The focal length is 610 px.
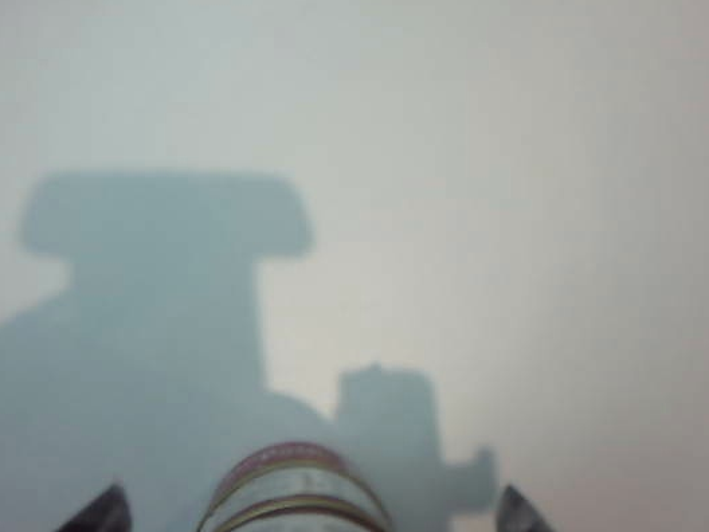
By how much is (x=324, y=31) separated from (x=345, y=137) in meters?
0.036

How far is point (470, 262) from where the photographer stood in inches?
8.01

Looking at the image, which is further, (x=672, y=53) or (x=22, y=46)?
(x=672, y=53)

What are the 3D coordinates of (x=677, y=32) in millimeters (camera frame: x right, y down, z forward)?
(119, -86, 222)

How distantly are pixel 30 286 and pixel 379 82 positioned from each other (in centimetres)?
12.6

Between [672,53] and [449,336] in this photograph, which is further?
[672,53]

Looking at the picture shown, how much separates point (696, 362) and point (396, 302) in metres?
0.109

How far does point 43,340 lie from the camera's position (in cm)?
18.3

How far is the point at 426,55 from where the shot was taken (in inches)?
8.16

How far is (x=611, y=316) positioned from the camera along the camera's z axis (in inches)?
8.22

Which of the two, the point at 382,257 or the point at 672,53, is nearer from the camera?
the point at 382,257

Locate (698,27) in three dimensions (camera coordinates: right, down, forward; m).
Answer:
(0.128, -0.088, 0.223)

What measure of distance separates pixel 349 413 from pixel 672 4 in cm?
18.8

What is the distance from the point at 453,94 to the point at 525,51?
0.103ft

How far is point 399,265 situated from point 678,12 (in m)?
0.142

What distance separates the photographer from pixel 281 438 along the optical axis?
0.190 metres

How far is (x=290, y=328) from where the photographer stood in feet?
0.634

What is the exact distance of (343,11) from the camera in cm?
20.4

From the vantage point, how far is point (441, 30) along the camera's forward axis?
20.9 cm

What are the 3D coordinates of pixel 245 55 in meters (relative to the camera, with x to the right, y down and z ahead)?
(-0.035, -0.068, 0.198)

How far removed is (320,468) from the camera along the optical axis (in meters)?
0.158
